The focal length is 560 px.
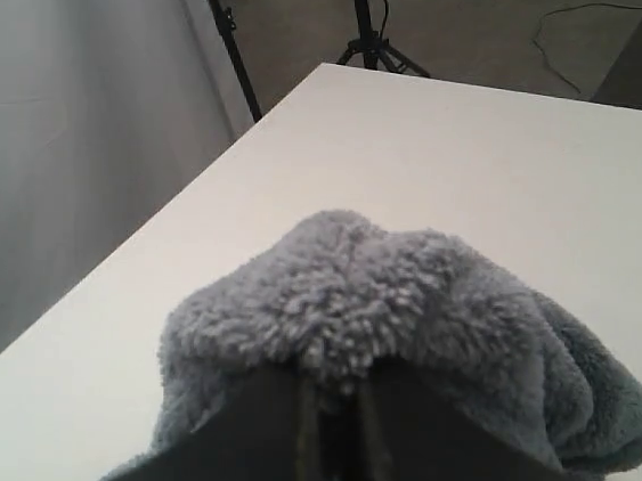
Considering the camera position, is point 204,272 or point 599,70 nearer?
point 204,272

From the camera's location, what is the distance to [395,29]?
99.78 inches

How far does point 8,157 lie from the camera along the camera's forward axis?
3.126 ft

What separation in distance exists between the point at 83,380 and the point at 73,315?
0.086 meters

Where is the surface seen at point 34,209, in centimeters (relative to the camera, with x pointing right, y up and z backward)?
(-51.0, 5.6, -101.2)

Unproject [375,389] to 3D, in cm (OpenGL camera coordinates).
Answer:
(0.8, -2.2, -8.3)

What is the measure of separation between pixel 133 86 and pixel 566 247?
89.1 cm

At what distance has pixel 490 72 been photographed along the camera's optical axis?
2091 millimetres

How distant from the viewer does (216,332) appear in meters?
0.099

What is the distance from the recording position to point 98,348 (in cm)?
52.9

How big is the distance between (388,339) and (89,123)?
42.13 inches

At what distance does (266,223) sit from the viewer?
0.600 metres

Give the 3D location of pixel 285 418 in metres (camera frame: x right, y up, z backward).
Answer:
(-0.005, -0.024, -0.076)

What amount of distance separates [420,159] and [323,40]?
2.245 meters

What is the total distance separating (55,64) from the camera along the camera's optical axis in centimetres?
96.6

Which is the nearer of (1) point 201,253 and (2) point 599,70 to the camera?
(1) point 201,253

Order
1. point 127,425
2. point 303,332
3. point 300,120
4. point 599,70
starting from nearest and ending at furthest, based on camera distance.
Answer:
1. point 303,332
2. point 127,425
3. point 300,120
4. point 599,70

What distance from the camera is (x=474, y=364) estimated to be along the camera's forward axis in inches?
3.84

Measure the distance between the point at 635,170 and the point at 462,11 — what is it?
2.209m

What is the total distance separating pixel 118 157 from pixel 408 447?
113.6cm

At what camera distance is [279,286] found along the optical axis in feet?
0.322

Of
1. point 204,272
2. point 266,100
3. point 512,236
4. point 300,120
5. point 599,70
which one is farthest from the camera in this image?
point 266,100

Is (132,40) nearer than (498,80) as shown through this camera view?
Yes
